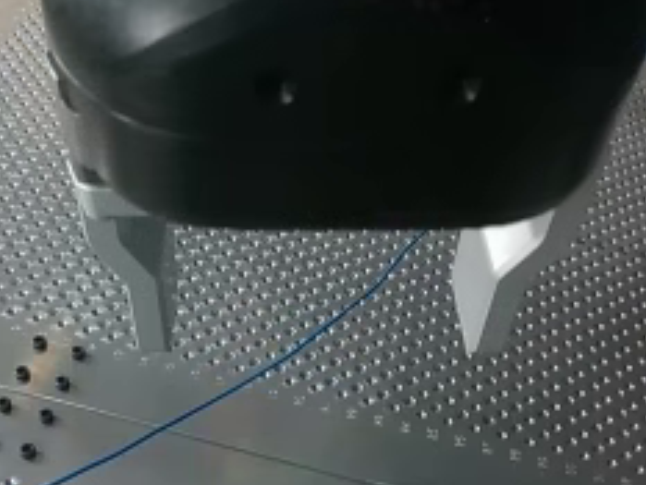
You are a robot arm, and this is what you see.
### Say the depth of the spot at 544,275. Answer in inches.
About 30.2 inches.

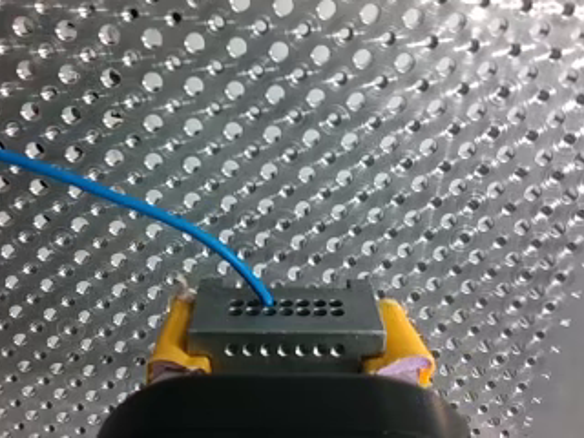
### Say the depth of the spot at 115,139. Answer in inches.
About 11.0 inches.

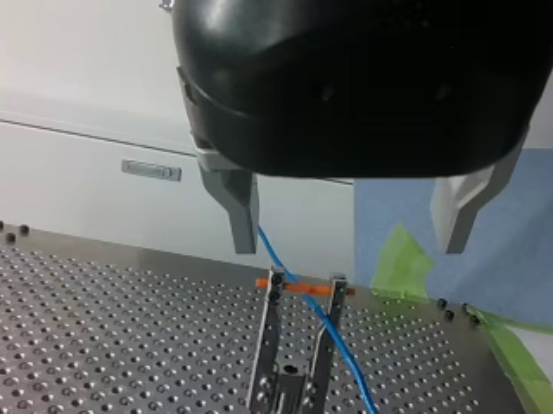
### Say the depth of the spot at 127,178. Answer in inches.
About 42.9 inches.

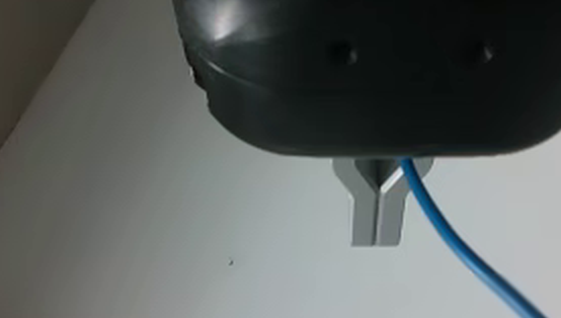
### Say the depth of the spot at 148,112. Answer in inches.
About 69.1 inches.

